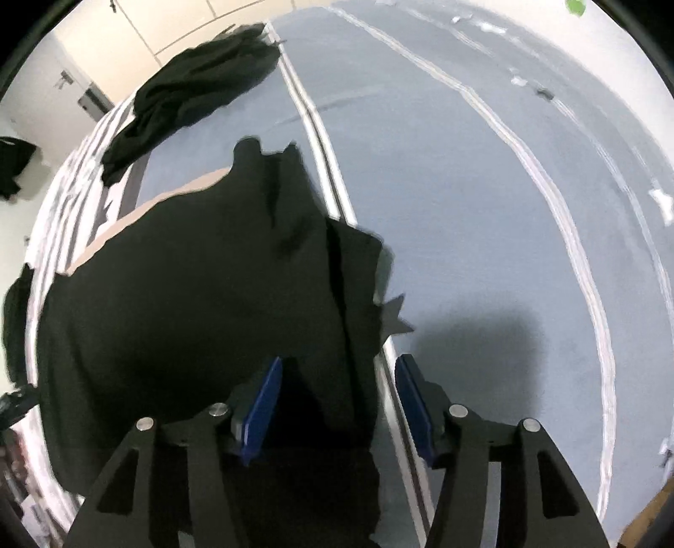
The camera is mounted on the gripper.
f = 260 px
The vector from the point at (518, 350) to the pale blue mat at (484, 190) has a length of 12.9 cm.
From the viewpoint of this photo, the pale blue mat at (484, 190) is 18.0 cm away.
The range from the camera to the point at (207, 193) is 18.3 cm.
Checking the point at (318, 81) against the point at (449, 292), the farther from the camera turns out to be the point at (318, 81).
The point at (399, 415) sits 15.1 cm from the camera.
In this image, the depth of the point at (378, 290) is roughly 17.5 cm.
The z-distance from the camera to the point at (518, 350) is 14.5 cm.
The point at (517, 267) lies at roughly 16.0 cm from the camera.
